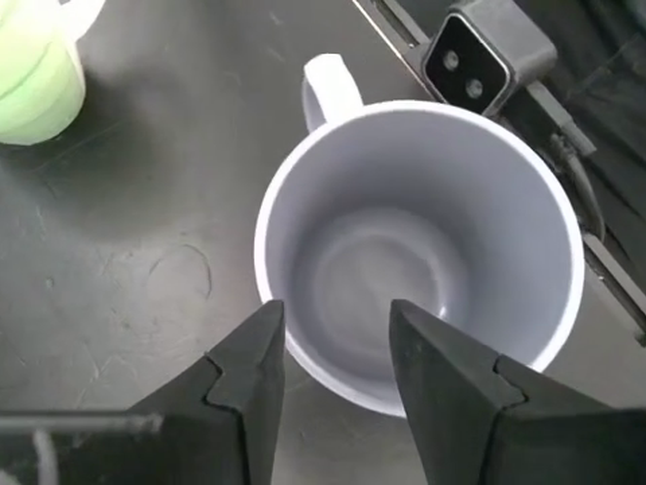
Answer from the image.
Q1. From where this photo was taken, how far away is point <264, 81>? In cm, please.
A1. 23.2

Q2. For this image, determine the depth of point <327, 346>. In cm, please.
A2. 18.0

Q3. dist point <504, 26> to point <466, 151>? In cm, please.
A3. 8.7

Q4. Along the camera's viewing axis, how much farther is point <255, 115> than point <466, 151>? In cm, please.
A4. 9.1

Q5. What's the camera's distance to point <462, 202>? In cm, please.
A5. 15.9

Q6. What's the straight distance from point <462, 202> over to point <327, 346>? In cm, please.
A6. 7.7

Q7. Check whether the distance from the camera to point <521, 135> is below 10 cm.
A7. No

